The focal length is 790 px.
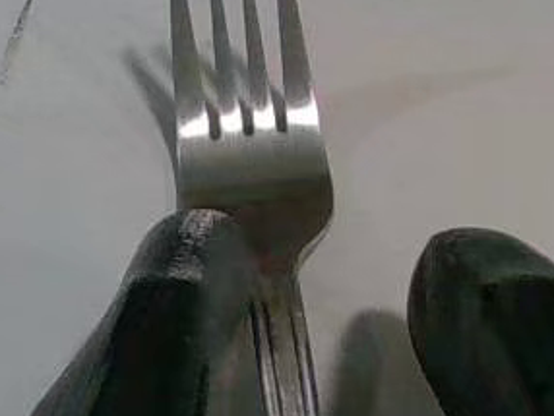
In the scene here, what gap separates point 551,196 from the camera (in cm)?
12.8

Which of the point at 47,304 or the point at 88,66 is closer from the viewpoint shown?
the point at 47,304

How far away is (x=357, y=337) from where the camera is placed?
0.112 metres

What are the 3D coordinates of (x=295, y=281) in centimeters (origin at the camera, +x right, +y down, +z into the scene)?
(0.3, 1.1, 11.5)

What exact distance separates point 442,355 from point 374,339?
20 mm

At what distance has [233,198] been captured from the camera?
13.0 centimetres

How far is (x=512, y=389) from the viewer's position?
72 mm

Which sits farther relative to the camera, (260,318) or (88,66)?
(88,66)

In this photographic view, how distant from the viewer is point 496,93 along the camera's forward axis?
0.470 feet

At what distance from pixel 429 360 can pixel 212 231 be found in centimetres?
3.1

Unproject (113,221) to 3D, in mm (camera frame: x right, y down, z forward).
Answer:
(-26, 2, 127)

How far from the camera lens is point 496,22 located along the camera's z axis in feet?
0.509

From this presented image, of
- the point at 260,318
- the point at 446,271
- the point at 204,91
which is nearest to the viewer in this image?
the point at 446,271

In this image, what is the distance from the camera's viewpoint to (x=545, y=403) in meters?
0.068

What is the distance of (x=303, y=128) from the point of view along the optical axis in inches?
5.33

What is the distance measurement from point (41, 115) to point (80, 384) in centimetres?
8.7

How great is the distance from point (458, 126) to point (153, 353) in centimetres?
8.4
